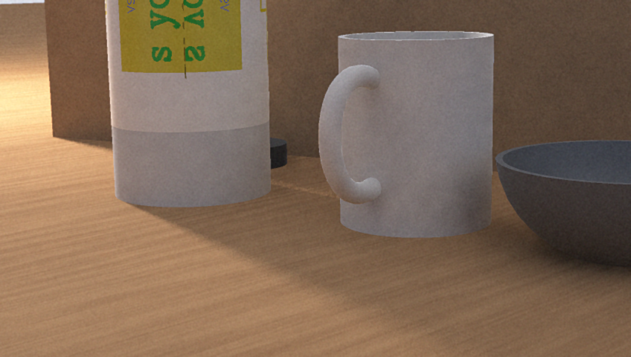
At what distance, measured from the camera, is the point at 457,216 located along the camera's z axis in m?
0.51

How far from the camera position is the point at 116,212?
0.57 metres

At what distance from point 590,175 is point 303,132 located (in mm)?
257

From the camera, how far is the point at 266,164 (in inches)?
23.83

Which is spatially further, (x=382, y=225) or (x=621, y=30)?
(x=621, y=30)

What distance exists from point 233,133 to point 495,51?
17.6 centimetres

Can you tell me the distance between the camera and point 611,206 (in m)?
0.42

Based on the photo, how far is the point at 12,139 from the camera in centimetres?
83.2

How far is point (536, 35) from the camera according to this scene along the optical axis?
0.64m

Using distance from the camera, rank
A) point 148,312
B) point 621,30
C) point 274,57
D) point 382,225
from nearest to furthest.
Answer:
1. point 148,312
2. point 382,225
3. point 621,30
4. point 274,57

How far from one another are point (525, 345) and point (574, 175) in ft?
0.57

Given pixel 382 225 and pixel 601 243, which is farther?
pixel 382 225

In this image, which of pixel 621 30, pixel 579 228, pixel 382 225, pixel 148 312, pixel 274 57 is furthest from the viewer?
pixel 274 57

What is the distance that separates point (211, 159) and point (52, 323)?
202mm

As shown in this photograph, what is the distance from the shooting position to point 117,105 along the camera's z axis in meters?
0.59

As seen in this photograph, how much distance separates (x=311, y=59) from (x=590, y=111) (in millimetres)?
187

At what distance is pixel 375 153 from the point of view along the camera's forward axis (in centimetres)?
50.2

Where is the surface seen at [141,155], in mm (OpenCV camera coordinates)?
(-92, -12, 579)

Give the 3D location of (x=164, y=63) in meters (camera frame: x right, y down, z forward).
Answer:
(-0.078, -0.059, 0.564)

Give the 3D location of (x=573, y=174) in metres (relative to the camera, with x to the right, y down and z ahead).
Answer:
(0.121, -0.002, 0.512)

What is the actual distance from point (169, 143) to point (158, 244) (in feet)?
0.29

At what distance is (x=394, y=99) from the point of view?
49.3 centimetres

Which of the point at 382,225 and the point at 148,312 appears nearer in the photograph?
the point at 148,312
